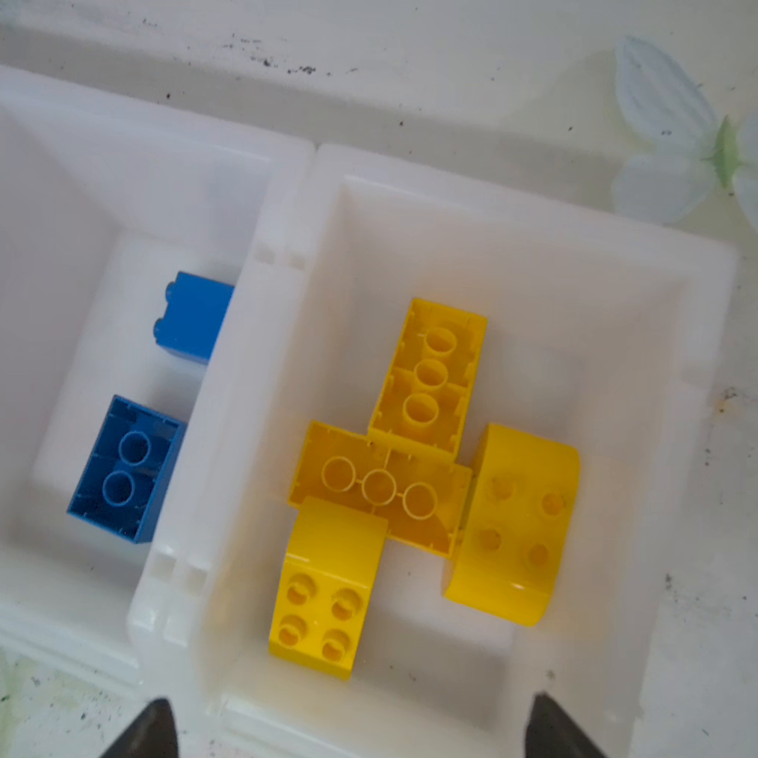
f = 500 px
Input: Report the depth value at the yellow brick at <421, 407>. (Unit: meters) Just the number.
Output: 0.185
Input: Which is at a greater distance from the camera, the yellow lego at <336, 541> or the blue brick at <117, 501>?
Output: blue brick
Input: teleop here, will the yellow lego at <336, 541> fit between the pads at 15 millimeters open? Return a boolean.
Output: false
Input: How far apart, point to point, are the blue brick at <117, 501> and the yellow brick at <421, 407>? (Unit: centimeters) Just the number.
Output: 12.5
